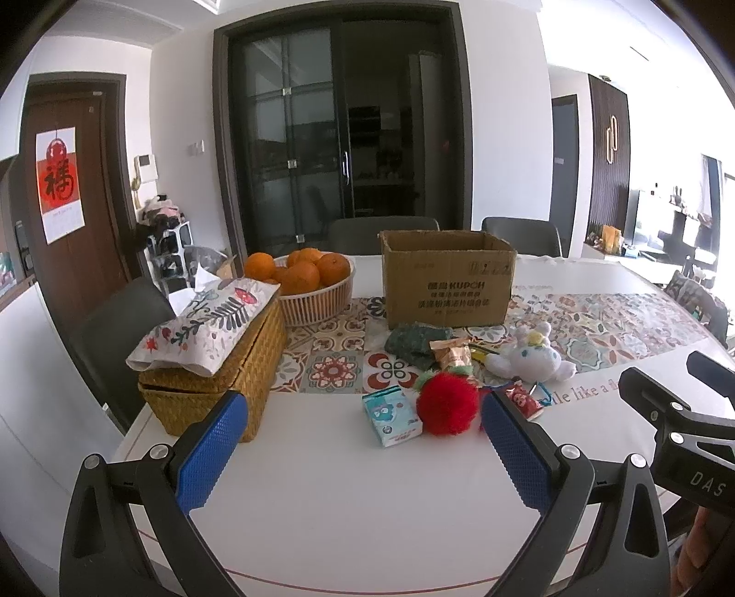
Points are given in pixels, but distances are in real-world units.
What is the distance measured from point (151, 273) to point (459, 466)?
2.08 metres

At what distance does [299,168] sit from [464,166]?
39.57 inches

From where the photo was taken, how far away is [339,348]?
482 millimetres

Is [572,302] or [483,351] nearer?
[483,351]

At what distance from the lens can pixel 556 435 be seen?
0.28m

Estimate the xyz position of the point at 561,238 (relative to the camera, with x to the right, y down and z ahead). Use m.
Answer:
(2.392, -0.897, 2.742)

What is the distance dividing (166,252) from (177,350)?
5.649 ft

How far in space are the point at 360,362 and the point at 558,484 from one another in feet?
1.31

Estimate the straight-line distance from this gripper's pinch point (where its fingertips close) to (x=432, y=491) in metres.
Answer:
0.21

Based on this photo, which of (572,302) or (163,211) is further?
(163,211)

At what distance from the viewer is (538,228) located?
3.005ft

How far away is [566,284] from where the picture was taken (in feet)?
2.17

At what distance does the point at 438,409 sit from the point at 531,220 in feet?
3.19

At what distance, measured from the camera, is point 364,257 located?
34.28 inches

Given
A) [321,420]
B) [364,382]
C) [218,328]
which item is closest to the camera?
[218,328]

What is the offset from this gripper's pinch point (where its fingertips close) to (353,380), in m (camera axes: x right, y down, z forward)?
(-0.016, 0.067, 0.282)

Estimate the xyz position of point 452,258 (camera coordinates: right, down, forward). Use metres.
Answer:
(0.143, -0.087, 0.436)

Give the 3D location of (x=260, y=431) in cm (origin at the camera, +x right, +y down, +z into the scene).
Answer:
(-13.7, 15.7, 33.0)

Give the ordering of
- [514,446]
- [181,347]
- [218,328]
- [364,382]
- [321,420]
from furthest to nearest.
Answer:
[364,382] > [321,420] > [218,328] > [181,347] > [514,446]

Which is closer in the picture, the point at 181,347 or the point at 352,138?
the point at 181,347

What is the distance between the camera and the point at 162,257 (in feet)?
5.00

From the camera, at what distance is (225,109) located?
1285 mm

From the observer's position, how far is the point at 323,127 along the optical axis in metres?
1.44

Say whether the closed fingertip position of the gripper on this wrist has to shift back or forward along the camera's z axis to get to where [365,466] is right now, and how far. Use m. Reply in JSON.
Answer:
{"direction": "forward", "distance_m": 0.155}

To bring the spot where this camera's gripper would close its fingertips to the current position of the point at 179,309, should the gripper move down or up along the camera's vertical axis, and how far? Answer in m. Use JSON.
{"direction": "up", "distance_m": 0.038}

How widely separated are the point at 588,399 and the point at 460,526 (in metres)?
0.28

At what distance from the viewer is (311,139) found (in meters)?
1.48
